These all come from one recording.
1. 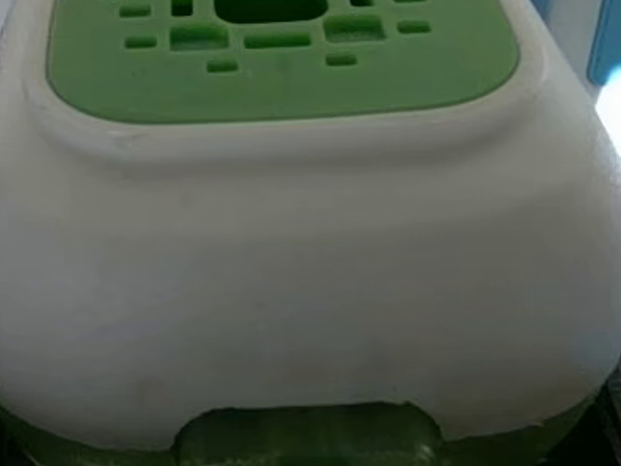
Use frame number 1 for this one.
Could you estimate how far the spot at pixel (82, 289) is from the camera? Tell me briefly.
It's roughly 0.074 m from the lens.
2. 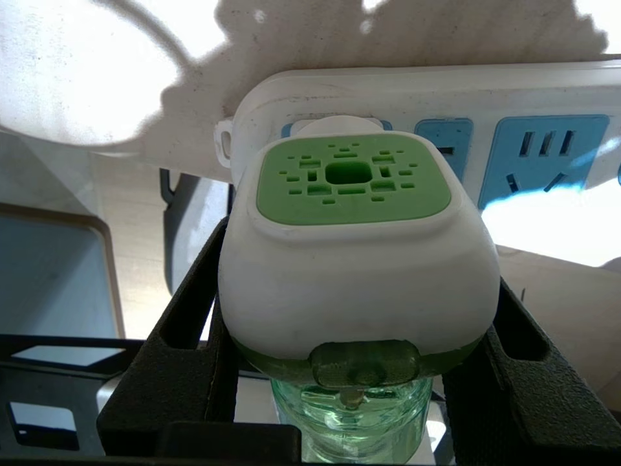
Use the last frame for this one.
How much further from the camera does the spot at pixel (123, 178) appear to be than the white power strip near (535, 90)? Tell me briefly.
by 0.944 m
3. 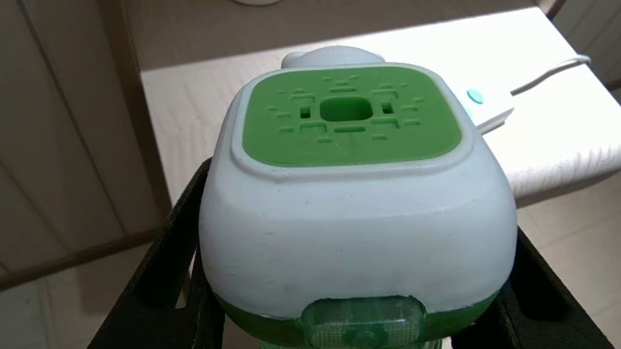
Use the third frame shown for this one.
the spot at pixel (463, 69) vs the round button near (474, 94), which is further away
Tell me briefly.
The spot at pixel (463, 69), it's more distant.
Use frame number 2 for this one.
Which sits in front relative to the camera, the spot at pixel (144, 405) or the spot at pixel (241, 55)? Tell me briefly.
Pretty sure it's the spot at pixel (144, 405).
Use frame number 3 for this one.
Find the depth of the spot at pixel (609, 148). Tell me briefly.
0.478 m.
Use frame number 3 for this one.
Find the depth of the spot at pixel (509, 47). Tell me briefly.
I'd say 0.528 m.
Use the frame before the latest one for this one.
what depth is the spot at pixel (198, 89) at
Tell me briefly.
Roughly 0.151 m from the viewpoint.
